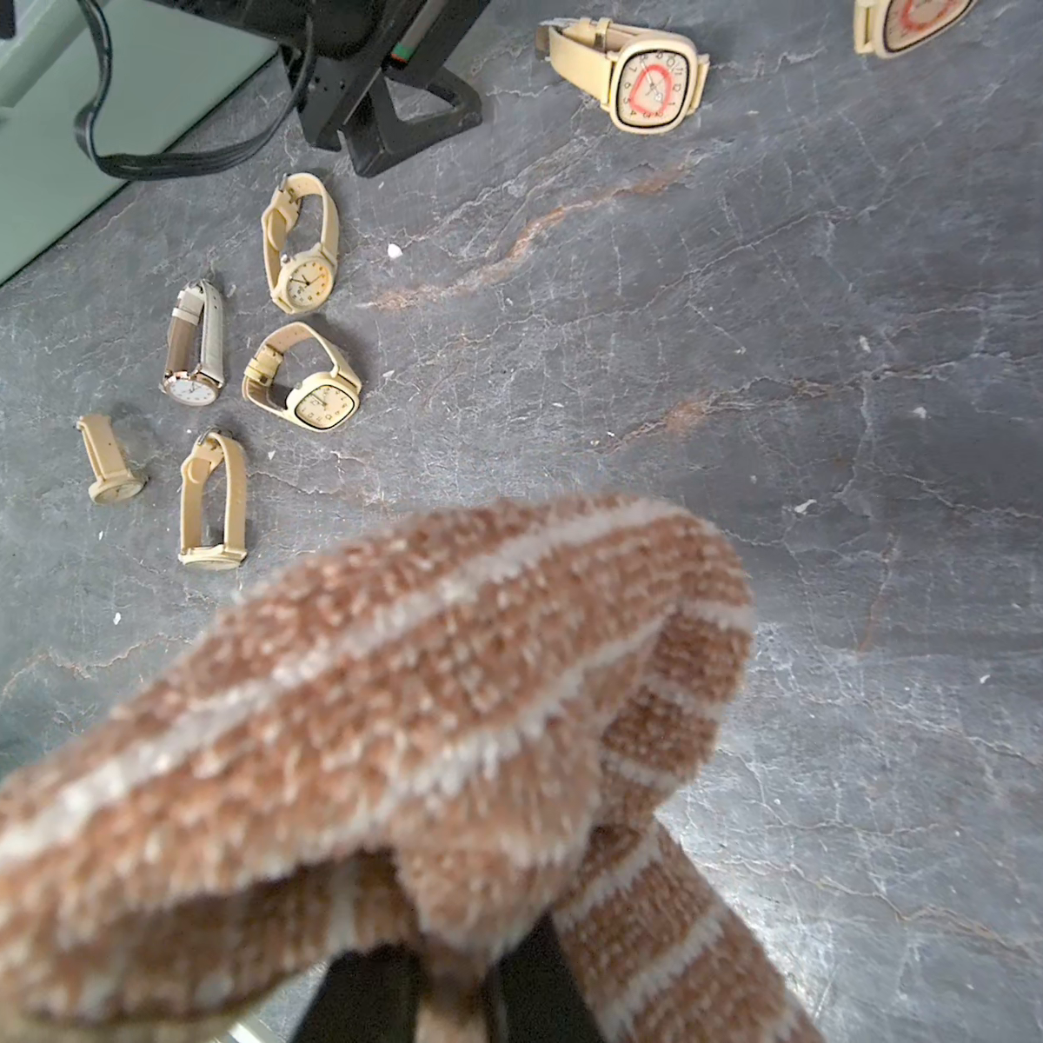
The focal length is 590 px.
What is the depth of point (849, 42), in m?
0.233
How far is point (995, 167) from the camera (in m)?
0.207
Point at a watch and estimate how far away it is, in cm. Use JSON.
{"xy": [641, 70], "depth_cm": 24.5}
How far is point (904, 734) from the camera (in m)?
0.203
